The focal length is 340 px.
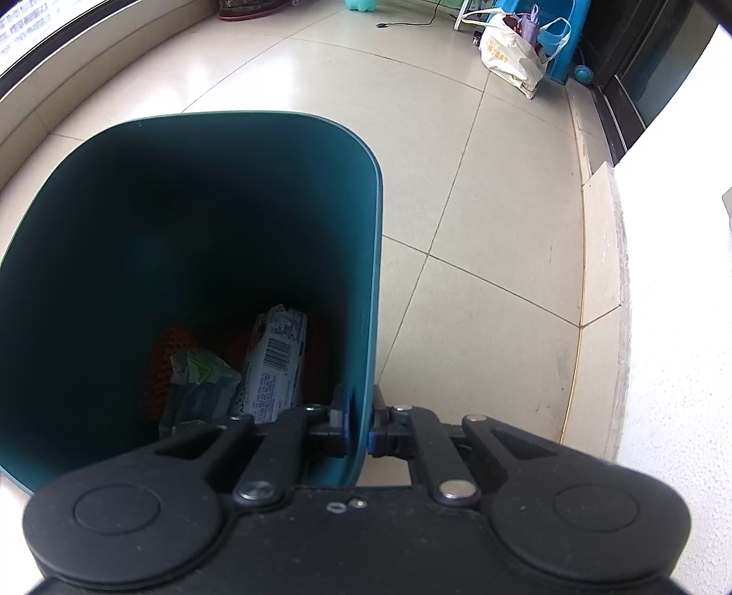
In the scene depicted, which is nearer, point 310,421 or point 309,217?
point 310,421

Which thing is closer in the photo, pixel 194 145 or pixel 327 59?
pixel 194 145

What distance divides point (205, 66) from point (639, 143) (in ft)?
3.278

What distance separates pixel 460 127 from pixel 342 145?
590 millimetres

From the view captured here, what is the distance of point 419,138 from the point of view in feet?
1.930

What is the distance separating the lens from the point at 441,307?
453 mm

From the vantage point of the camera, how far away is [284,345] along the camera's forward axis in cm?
33.1

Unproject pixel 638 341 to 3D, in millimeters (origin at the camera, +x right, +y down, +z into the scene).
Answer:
(344, 40, 343)

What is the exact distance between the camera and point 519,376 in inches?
16.91

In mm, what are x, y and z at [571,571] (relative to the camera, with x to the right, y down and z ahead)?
(28, 37, 31)

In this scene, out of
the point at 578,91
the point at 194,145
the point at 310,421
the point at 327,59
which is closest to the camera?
the point at 310,421

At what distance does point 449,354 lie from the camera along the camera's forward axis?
42.8cm

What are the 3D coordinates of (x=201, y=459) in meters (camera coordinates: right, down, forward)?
(-0.036, 0.031, 0.061)

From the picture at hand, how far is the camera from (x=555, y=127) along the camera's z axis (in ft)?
2.356

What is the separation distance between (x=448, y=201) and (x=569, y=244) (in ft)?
0.801

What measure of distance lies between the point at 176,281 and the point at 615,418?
48.9 centimetres

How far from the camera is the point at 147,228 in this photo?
215 millimetres

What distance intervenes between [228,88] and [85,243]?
2.062 ft

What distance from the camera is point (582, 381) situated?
0.413 metres

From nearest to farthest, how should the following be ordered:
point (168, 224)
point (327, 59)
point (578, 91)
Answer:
point (168, 224), point (327, 59), point (578, 91)

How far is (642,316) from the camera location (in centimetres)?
35.1

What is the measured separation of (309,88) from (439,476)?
0.770 meters

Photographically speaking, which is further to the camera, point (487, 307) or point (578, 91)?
point (578, 91)
